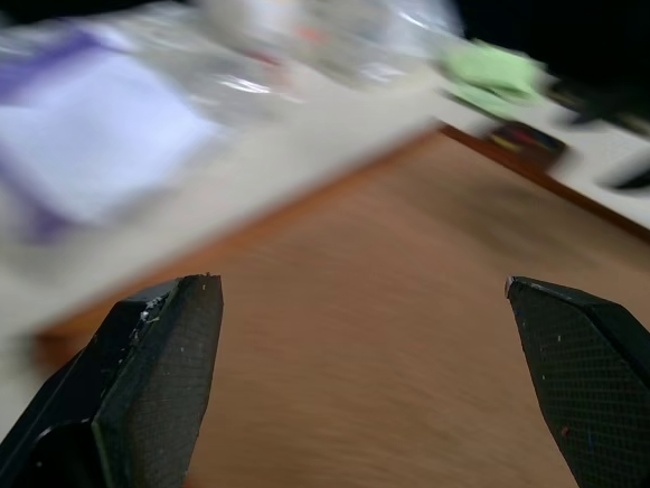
* **point (x=615, y=379) z distance from camera:** 66 millimeters
* **point (x=69, y=221) z distance from camera:** 229 millimeters
* **point (x=364, y=255) z distance from camera:** 294 millimeters
* **point (x=340, y=340) z distance from camera:** 242 millimeters
* **point (x=265, y=273) z distance from camera:** 270 millimeters
* **point (x=405, y=193) z distance from camera:** 353 millimeters
* **point (x=427, y=349) z-depth:** 245 millimeters
* **3D distance between point (x=427, y=349) and point (x=615, y=379):** 184 millimeters
